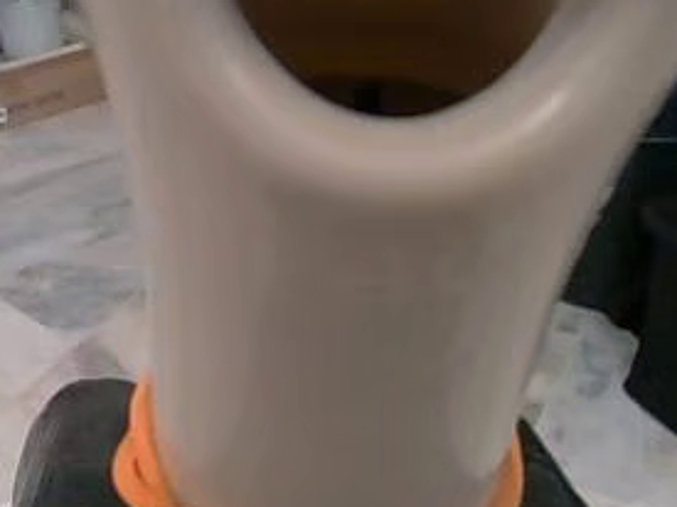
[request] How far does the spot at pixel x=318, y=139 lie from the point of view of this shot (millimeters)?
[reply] about 73 millimeters
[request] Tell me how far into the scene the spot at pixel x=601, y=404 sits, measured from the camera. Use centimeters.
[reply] about 122.7 centimeters
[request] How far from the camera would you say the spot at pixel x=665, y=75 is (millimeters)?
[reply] about 81 millimeters
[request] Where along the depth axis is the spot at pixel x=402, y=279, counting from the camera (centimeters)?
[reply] about 7.8 centimeters
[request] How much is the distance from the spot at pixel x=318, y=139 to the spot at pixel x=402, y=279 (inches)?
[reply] about 0.5 inches
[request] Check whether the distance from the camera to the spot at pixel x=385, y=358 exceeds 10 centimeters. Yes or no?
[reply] no
